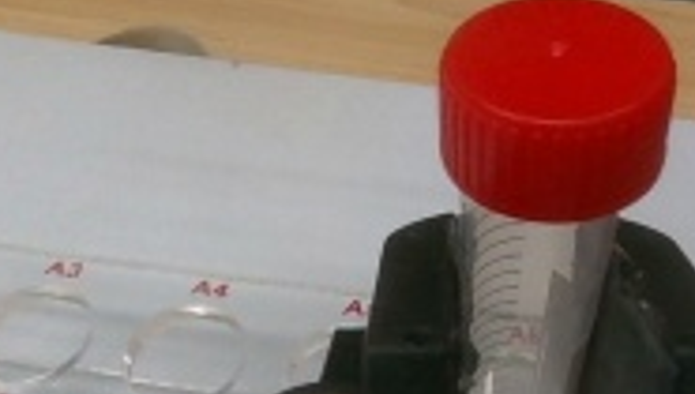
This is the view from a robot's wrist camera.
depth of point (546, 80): 64 millimeters
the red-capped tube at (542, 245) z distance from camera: 72 millimeters
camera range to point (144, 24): 338 millimeters
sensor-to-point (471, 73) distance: 65 millimeters
